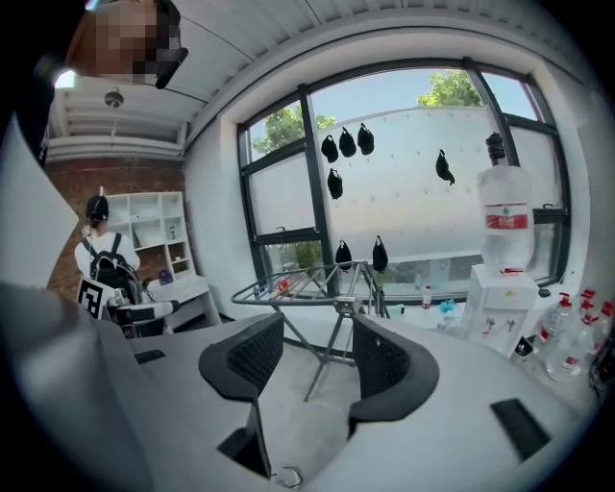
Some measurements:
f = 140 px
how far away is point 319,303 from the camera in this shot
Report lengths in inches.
Approximately 19.3 inches
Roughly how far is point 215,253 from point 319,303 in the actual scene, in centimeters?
Approximately 163.4 centimeters
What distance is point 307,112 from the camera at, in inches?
Approximately 40.9 inches
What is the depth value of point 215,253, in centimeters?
Approximately 156.3 centimeters
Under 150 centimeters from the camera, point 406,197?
Yep
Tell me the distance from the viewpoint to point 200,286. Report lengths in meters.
Approximately 1.405 meters
